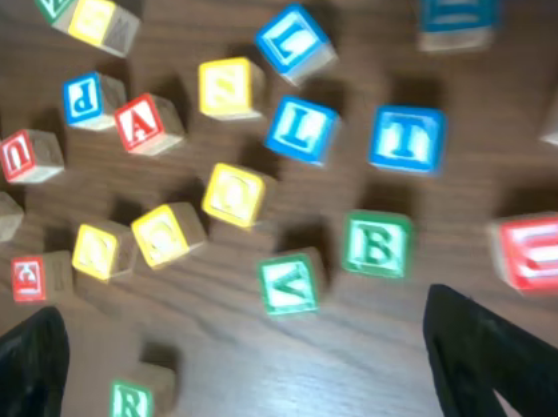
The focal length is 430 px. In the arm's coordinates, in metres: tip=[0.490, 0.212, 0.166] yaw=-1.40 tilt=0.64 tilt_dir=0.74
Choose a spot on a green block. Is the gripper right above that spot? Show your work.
Green block: at (378, 236)
Spot straight below the gripper: (340, 263)
Gap right in the picture ≈ 0.023 m
Gap up in the picture ≈ 0.017 m
Picture right, in the arm's axes = (cos(yaw), sin(yaw)) = (cos(-1.40), sin(-1.40)) = (0.170, -0.985)
Picture up, in the arm's axes = (-sin(yaw), cos(yaw)) = (0.985, 0.170)
Move = gap right × picture right + gap up × picture up = 0.023 × (0.170, -0.985) + 0.017 × (0.985, 0.170) = (0.021, -0.020) m
Target = tip + move = (0.490, 0.212) + (0.021, -0.020) = (0.511, 0.192) m
Length of the move = √(0.021² + (-0.020)²) = 0.029 m
Lined up (within 0.02 m)? 0.029 ≥ 0.02, so no
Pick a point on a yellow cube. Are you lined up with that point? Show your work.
Yellow cube: at (230, 76)
Spot straight below the gripper: (340, 263)
Gap right in the picture ≈ -0.055 m
Gap up in the picture ≈ 0.107 m
Picture right, in the arm's axes = (cos(yaw), sin(yaw)) = (cos(-1.40), sin(-1.40)) = (0.170, -0.985)
Picture up, in the arm's axes = (-sin(yaw), cos(yaw)) = (0.985, 0.170)
Move = gap right × picture right + gap up × picture up = -0.055 × (0.170, -0.985) + 0.107 × (0.985, 0.170) = (0.096, 0.072) m
Target = tip + move = (0.490, 0.212) + (0.096, 0.072) = (0.586, 0.284) m
Length of the move = √(0.096² + 0.072²) = 0.120 m
Lined up (within 0.02 m)? 0.120 ≥ 0.02, so no
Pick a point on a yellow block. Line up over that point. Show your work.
Yellow block: at (96, 8)
Spot straight below the gripper: (340, 263)
Gap right in the picture ≈ -0.149 m
Gap up in the picture ≈ 0.164 m
Picture right, in the arm's axes = (cos(yaw), sin(yaw)) = (cos(-1.40), sin(-1.40)) = (0.170, -0.985)
Picture up, in the arm's axes = (-sin(yaw), cos(yaw)) = (0.985, 0.170)
Move = gap right × picture right + gap up × picture up = -0.149 × (0.170, -0.985) + 0.164 × (0.985, 0.170) = (0.136, 0.175) m
Target = tip + move = (0.490, 0.212) + (0.136, 0.175) = (0.626, 0.387) m
Length of the move = √(0.136² + 0.175²) = 0.222 m
Lined up before the move (within 0.02 m)? 0.222 ≥ 0.02, so no
